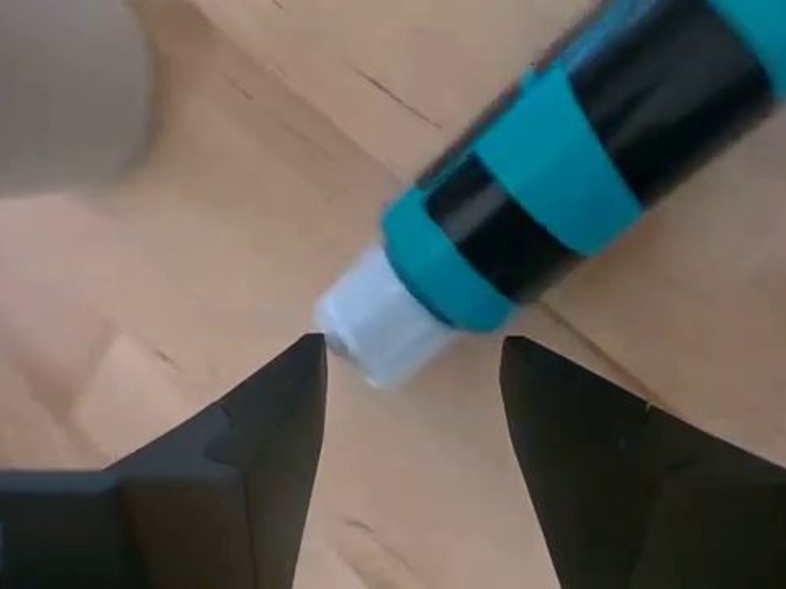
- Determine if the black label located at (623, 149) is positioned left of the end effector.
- no
